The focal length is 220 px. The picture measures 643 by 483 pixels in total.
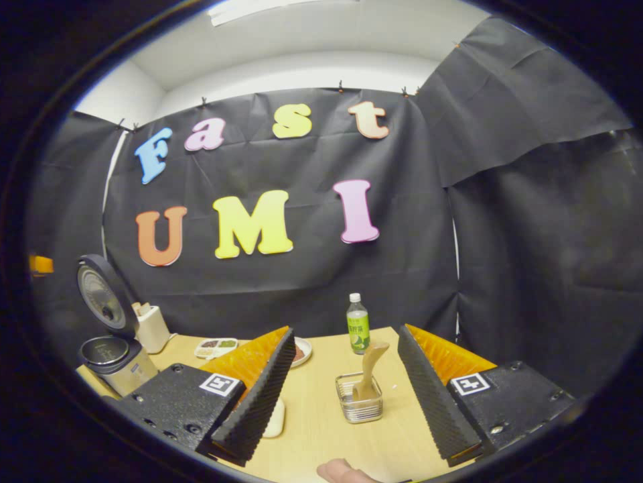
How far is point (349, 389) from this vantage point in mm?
301

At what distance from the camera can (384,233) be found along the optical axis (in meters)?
0.91

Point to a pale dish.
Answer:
(275, 417)

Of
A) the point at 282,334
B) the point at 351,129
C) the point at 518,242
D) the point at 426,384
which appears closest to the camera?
the point at 426,384

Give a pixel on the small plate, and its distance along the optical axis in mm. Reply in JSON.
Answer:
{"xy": [304, 347], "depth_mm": 624}

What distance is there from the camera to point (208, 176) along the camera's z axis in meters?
0.91

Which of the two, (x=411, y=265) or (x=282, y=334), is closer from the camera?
(x=282, y=334)

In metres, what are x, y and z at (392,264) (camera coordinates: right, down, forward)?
(0.308, 0.114, 0.890)

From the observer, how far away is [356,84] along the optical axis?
102.4 centimetres

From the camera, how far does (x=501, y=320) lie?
58.7cm

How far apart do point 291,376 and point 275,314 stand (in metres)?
0.42

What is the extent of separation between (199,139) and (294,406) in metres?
1.33

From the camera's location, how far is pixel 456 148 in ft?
2.48

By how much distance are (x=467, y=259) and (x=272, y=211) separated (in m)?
0.91

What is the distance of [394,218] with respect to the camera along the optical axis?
917 mm

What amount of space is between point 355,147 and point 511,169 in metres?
0.73

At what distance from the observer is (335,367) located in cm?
50.0

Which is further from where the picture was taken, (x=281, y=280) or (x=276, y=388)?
(x=281, y=280)

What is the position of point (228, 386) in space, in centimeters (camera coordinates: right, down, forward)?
(-4.1, 6.7, 6.3)
